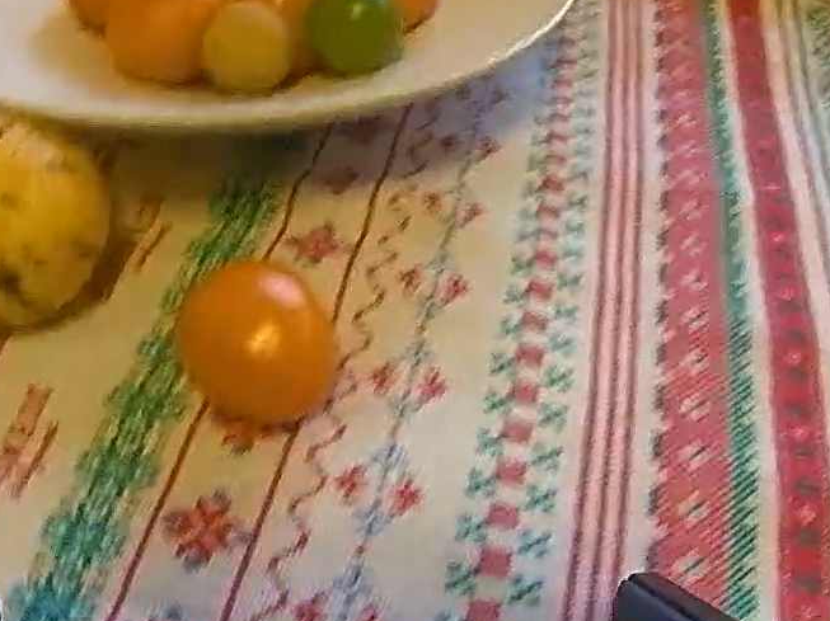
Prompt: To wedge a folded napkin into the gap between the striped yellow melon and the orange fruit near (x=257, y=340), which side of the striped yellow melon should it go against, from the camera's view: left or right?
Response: Right.

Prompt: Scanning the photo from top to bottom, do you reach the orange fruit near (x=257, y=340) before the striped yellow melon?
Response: No.

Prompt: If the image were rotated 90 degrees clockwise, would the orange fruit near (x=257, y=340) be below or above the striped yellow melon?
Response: Below.

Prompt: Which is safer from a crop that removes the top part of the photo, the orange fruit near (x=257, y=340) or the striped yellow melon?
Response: The orange fruit.

